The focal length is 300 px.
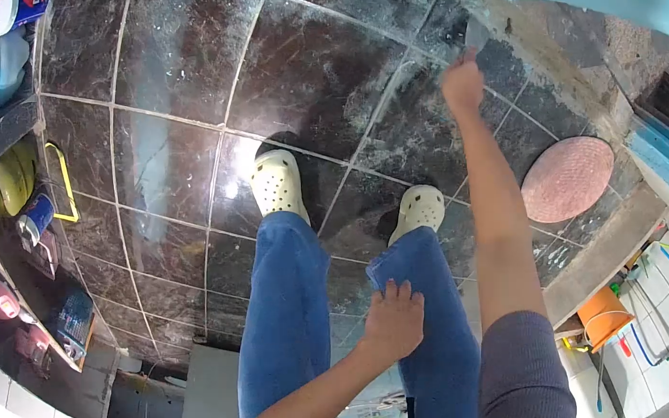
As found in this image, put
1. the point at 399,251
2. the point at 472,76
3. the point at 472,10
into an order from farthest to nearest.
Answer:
1. the point at 399,251
2. the point at 472,10
3. the point at 472,76

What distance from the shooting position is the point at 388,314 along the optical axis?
384mm

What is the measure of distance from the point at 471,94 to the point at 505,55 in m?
0.261

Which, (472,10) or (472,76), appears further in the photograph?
(472,10)

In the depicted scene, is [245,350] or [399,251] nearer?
[245,350]

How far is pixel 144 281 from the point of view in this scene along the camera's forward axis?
2.908 feet

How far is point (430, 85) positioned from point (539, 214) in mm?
613

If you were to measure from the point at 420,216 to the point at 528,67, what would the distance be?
0.464 metres

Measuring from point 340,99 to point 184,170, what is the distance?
16.14 inches

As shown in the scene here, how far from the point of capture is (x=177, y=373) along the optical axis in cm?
144.5

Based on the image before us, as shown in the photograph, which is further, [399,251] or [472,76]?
[399,251]

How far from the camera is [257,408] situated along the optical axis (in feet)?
1.139

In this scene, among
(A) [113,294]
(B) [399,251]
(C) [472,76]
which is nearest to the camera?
(C) [472,76]

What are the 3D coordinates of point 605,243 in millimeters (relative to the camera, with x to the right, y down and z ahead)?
(1221, 160, 904)

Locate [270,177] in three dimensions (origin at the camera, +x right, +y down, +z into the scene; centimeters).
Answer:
(-13.5, -6.6, 60.6)

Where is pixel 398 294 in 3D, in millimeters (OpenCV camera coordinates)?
(96, 129, 424)

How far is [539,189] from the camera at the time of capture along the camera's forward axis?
0.746 metres

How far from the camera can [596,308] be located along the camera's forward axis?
115.8 centimetres

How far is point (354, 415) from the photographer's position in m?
2.773

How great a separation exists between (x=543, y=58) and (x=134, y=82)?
0.947m

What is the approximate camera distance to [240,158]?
0.655m

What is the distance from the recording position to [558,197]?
772mm

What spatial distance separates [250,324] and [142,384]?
1.579 m
